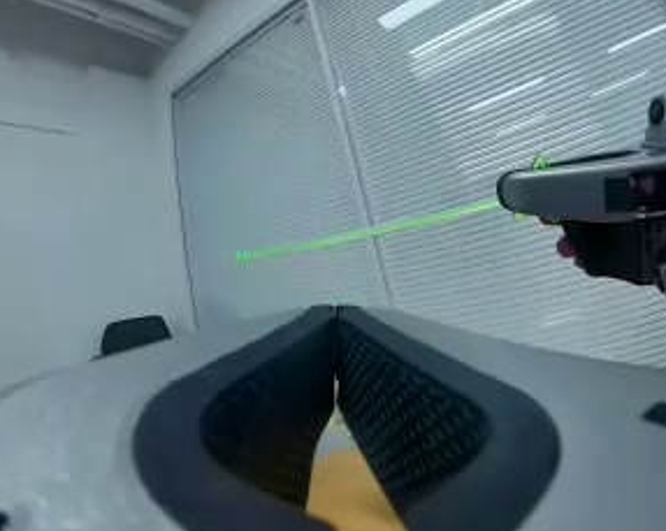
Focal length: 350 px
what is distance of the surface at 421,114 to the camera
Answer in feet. Approximately 3.5 feet.
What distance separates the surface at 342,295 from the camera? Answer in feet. Approximately 4.4 feet.
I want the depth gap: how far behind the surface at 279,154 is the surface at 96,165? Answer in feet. Approximately 0.9 feet.
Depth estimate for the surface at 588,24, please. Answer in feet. Approximately 2.4 feet.
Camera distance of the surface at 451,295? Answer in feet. Approximately 3.7 feet.
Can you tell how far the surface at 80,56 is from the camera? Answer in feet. Approximately 5.3 feet.
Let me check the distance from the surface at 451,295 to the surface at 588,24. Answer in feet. Approximately 3.1 feet.
